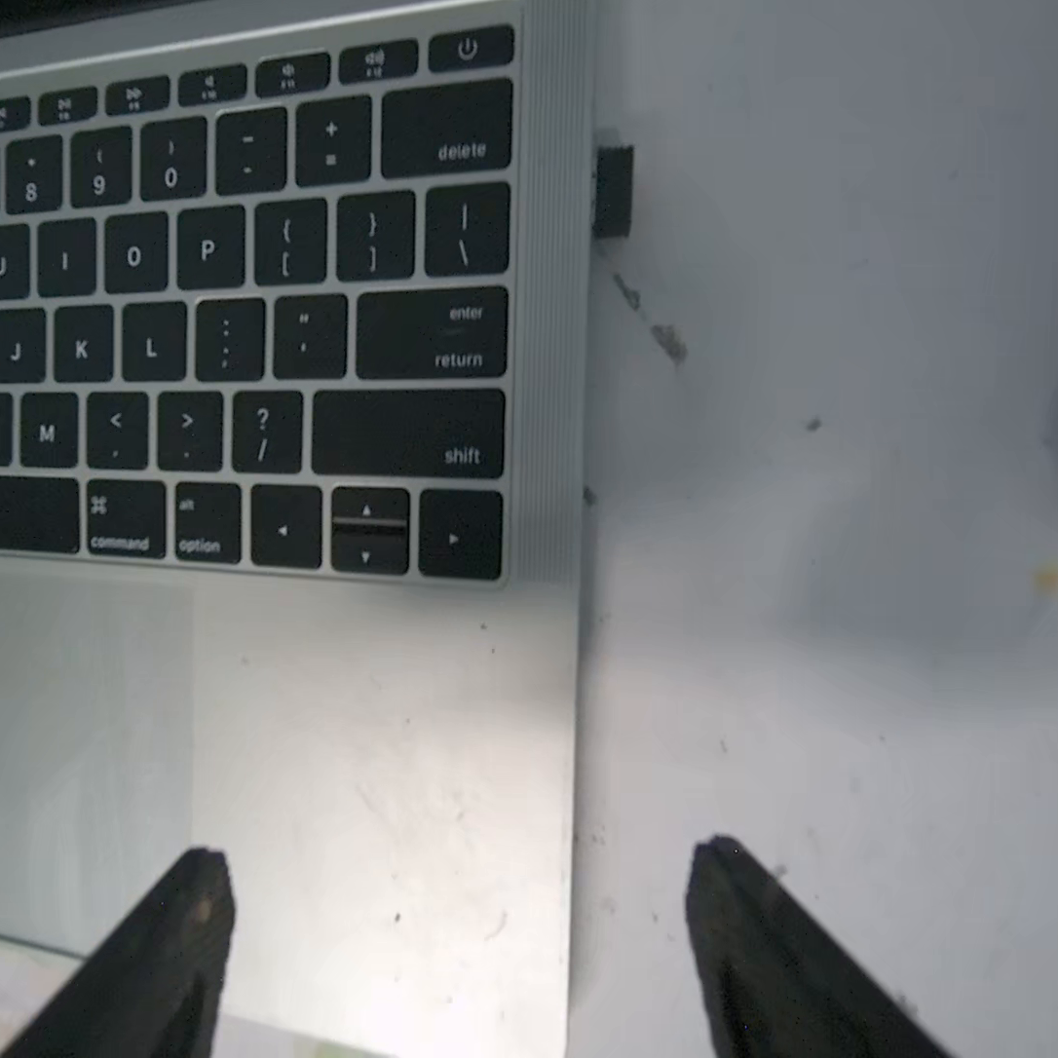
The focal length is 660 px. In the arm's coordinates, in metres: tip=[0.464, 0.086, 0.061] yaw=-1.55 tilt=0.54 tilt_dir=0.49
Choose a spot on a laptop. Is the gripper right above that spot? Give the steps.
Laptop: pixel (378, 750)
Spot straight below the gripper: (499, 757)
Offset right in the image ≈ -0.027 m
Offset up in the image ≈ -0.001 m
Image right, in the arm's axes = (cos(yaw), sin(yaw)) = (cos(-1.55), sin(-1.55)) = (0.021, -1.000)
Image up, in the arm's axes = (-sin(yaw), cos(yaw)) = (1.000, 0.021)
Move = offset right × image right + offset up × image up = -0.027 × (0.021, -1.000) + (-0.001) × (1.000, 0.021) = (-0.002, 0.027) m
Goal = tip + move = (0.464, 0.086) + (-0.002, 0.027) = (0.462, 0.113) m
Length of the move = √((-0.002)² + 0.027²) = 0.027 m
Lined up (within 0.02 m)? 0.027 ≥ 0.02, so no
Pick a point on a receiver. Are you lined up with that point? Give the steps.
Receiver: pixel (614, 192)
Spot straight below the gripper: (499, 757)
Offset right in the image ≈ 0.022 m
Offset up in the image ≈ 0.107 m
Image right, in the arm's axes = (cos(yaw), sin(yaw)) = (cos(-1.55), sin(-1.55)) = (0.021, -1.000)
Image up, in the arm's axes = (-sin(yaw), cos(yaw)) = (1.000, 0.021)
Move = offset right × image right + offset up × image up = 0.022 × (0.021, -1.000) + 0.107 × (1.000, 0.021) = (0.107, -0.020) m
Goal = tip + move = (0.464, 0.086) + (0.107, -0.020) = (0.571, 0.066) m
Length of the move = √(0.107² + (-0.020)²) = 0.109 m
Lined up (within 0.02 m)? 0.109 ≥ 0.02, so no
